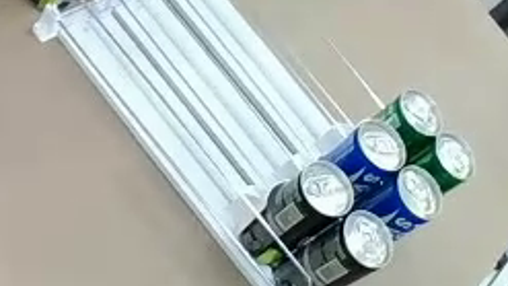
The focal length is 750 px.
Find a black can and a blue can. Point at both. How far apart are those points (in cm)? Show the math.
Black can: pixel (309, 200), depth ~ 60.2 cm
Blue can: pixel (373, 151), depth ~ 64.0 cm
Difference in the image plane ~ 7.4 cm
Depth difference = 64.0 - 60.2 = 3.8 cm
Straight-line distance = sqrt(difference in the image plane**2 + depth difference**2) = sqrt(7.4**2 + 3.8**2) = 8.3 cm
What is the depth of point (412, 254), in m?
0.812
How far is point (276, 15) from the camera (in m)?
0.864
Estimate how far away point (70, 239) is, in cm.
62.5
